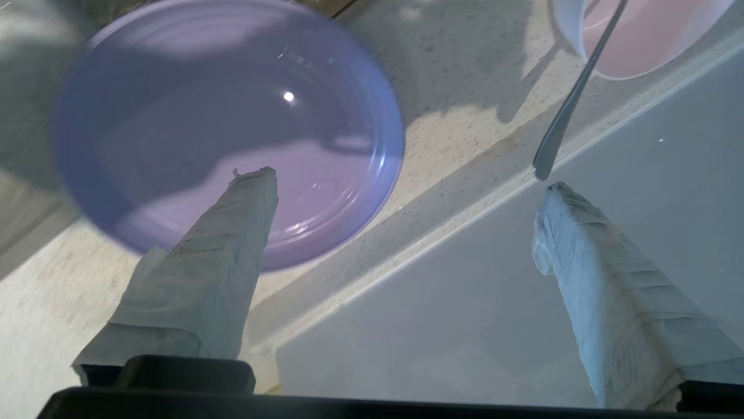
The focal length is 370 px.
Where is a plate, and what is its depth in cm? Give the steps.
Pixel: (221, 117)
Edges: (52, 136), (403, 136)
Size in the image = 403 - 52 = 351 px
Actual size ≈ 20.6 cm
Distance = focal length · actual size / size in the image = 370 · 20.6 / 351 = 21.7 cm
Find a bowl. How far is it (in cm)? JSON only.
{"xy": [651, 35], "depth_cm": 25.5}
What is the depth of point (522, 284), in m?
0.278
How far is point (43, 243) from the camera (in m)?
0.247
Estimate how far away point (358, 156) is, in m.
0.270
